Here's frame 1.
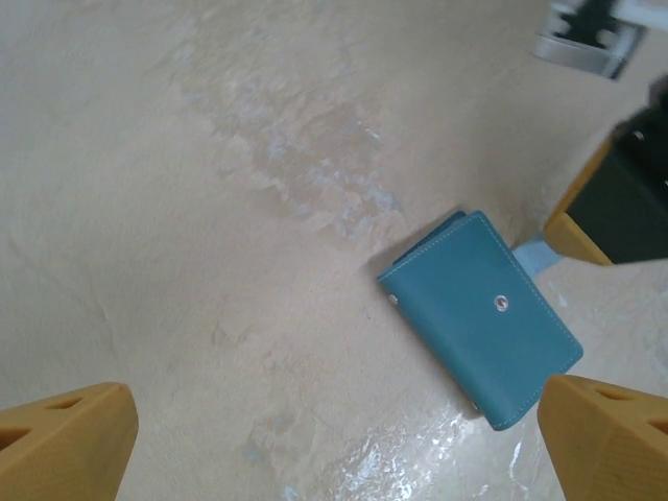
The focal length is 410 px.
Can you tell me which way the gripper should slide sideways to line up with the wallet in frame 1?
Right
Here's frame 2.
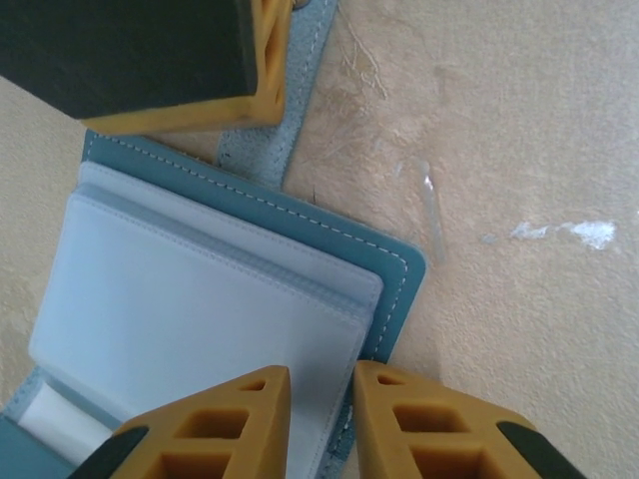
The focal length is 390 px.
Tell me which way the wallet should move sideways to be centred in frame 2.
Right
